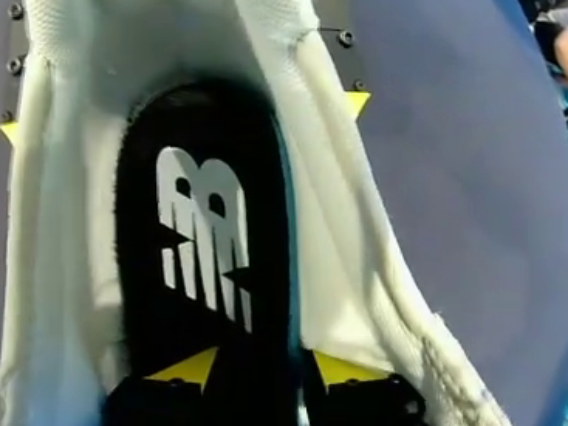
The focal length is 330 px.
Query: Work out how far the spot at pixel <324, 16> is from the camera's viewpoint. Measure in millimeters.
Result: 89 millimeters
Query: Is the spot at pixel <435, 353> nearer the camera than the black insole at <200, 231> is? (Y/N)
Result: Y
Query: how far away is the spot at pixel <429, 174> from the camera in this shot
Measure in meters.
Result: 0.167 meters
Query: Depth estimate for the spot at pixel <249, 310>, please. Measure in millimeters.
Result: 104 millimeters
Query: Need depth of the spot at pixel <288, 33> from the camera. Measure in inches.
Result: 2.6 inches
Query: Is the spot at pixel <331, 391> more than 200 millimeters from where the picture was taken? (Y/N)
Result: N
